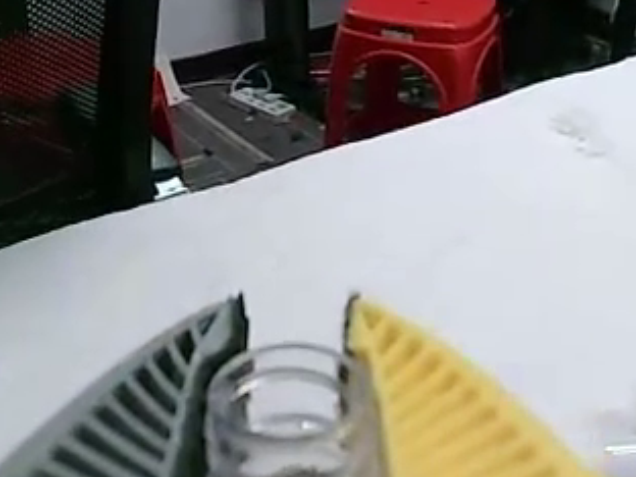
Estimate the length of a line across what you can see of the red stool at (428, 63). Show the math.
True size ≈ 36.6 cm
Endpoints: (331, 63), (500, 63)
Apparent size = 500 - 331 = 169 px
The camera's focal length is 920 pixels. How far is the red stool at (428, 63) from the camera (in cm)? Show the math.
Depth = focal length × true size / apparent size = 920 × 36.6 / 169 = 199.2 cm
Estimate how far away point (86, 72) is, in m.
0.584
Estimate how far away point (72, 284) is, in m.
0.407
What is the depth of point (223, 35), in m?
2.739
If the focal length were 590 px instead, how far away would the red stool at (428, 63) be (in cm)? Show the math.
Depth = focal length × true size / apparent size = 590 × 36.6 / 169 = 127.8 cm
